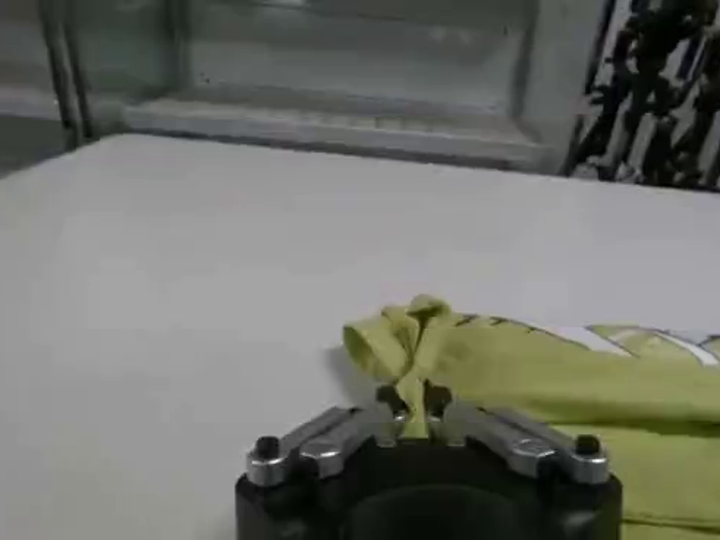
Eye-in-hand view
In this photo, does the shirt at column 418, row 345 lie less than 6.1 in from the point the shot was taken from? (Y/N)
N

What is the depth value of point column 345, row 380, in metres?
0.237 m

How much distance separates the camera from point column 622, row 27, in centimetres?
117.1 cm

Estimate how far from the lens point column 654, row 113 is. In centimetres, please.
102.1 cm

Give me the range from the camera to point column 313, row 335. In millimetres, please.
270 mm

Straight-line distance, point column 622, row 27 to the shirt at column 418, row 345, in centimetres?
129.1 cm

